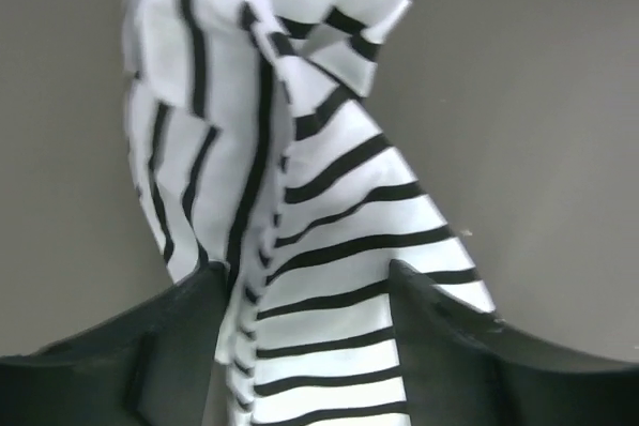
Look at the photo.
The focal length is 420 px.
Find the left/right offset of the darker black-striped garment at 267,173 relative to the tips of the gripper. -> 0.013 metres left
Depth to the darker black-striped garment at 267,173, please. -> approximately 0.138 metres
